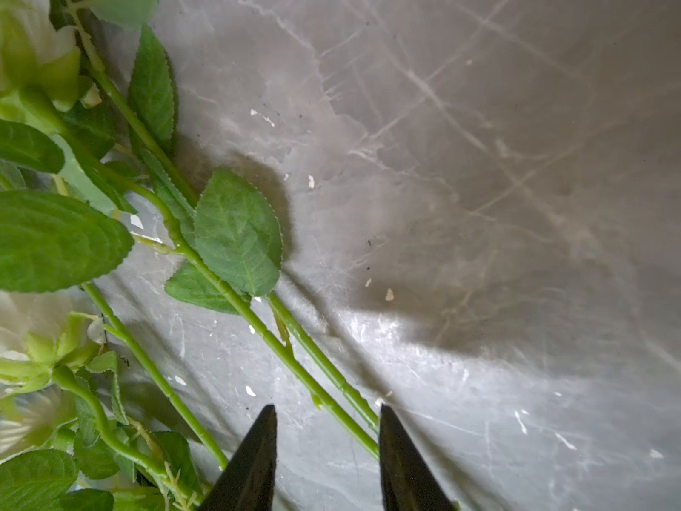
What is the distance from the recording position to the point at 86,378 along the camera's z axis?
0.566 ft

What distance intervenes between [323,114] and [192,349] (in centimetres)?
14.4

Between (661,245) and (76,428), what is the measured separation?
1.089 ft

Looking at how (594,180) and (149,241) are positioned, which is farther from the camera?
(149,241)

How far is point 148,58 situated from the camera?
0.122 meters

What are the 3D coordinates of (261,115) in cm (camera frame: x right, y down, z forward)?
(-3.2, -5.3, 11.6)

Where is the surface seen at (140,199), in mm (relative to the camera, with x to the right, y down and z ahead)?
(-109, -29, 149)

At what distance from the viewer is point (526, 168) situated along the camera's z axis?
93 millimetres

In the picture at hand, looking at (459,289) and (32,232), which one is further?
(459,289)

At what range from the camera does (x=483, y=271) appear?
0.105 m

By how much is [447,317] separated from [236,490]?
0.086 m

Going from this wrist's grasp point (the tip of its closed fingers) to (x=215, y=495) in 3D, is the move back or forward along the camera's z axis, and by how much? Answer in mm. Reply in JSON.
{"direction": "back", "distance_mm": 31}

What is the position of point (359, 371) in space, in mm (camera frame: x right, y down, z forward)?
(8, 50, 132)

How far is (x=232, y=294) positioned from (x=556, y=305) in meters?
0.125

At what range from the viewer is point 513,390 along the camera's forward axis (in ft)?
0.369

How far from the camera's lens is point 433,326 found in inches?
4.58

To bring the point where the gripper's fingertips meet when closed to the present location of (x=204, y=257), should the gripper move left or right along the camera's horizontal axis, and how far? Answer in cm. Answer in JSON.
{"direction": "left", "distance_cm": 5.2}

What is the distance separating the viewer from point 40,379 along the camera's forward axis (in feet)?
0.531

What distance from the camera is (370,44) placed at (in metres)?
0.098

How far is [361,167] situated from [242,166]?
0.054 metres

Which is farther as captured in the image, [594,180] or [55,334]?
[55,334]

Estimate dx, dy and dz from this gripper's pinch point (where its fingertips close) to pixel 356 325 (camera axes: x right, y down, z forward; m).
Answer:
(0.012, -0.023, 0.032)

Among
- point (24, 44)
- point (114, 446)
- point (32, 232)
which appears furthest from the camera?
point (114, 446)

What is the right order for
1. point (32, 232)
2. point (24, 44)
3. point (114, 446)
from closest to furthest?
point (32, 232)
point (24, 44)
point (114, 446)

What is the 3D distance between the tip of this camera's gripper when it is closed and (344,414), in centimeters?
4.4

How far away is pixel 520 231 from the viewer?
0.323ft

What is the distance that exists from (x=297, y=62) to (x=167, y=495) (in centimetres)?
22.2
